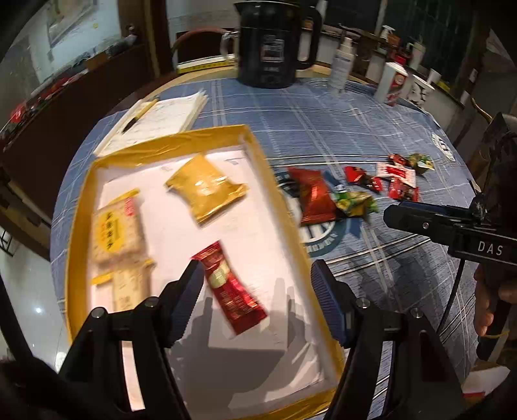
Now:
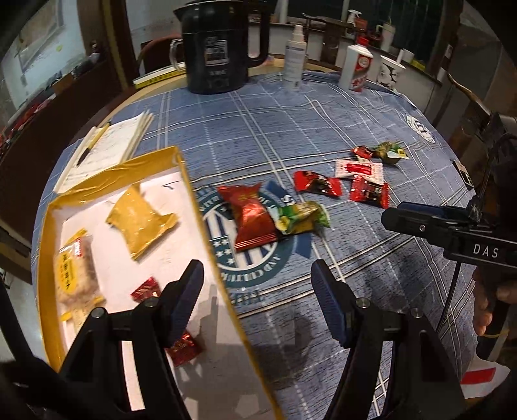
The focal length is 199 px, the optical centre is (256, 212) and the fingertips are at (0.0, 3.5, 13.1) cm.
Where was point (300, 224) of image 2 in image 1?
[355, 208]
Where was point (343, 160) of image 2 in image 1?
[383, 163]
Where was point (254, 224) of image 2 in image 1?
[321, 201]
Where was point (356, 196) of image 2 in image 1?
[393, 194]
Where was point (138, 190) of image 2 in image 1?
[204, 159]
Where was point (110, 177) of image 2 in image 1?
[170, 143]
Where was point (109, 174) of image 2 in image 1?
[169, 141]
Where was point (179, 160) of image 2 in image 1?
[249, 138]
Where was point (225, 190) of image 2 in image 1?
[295, 170]
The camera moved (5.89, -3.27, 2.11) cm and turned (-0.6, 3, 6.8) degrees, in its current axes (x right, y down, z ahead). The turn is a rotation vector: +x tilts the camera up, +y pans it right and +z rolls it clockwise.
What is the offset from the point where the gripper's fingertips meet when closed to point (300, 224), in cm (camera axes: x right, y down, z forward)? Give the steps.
In image 1: (355, 208)
Lens distortion: too large to triangulate
Estimated depth ≈ 19.8 cm
Right of the camera = (x − centre x) × depth ÷ focal length = (300 − 256) × 19.8 ÷ 199 = 4.4 cm
Down from the camera = (y − centre y) × depth ÷ focal length = (224 − 212) × 19.8 ÷ 199 = 1.2 cm
From the fingertips = (right, down, depth) − fingertips = (4.4, 1.2, 19.8) − (0.0, 3.5, 13.1) = (4.4, -2.3, 6.7) cm
Would the fingertips close on that exact spot? no
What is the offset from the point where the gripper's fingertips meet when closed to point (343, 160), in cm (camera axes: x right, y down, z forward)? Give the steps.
In image 1: (383, 163)
Lens distortion: too large to triangulate
Estimated depth ≈ 26.8 cm
Right of the camera ≈ 12.9 cm
Down from the camera ≈ -7.8 cm
From the fingertips = (right, down, depth) − fingertips = (12.9, -7.8, 26.8) − (0.0, 3.5, 13.1) = (12.9, -11.3, 13.7) cm
Would the fingertips close on that exact spot? no
